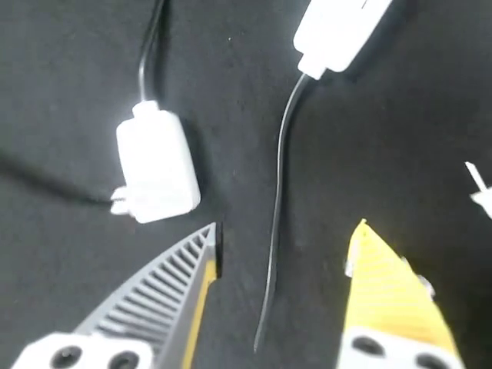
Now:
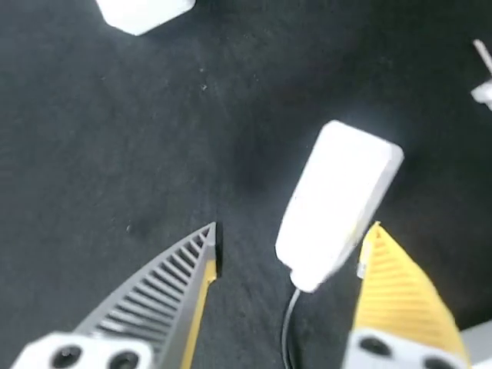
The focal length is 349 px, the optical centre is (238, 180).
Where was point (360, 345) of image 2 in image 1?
on the gripper
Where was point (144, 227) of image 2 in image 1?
hidden
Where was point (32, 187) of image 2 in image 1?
[48, 311]
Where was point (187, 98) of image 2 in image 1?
hidden
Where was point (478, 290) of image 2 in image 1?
out of view
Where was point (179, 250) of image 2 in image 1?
on the gripper
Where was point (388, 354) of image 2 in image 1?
on the gripper
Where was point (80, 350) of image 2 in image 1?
on the gripper
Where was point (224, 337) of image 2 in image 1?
out of view
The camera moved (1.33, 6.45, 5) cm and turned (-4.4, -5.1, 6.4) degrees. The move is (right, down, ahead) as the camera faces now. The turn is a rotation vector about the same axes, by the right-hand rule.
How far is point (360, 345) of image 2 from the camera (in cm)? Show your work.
In image 1: it moves with the camera, so can't triangulate
Estimated depth ~ 7.4 cm
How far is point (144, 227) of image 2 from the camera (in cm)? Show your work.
In image 1: hidden, so can't triangulate
Estimated depth ~ 15.2 cm
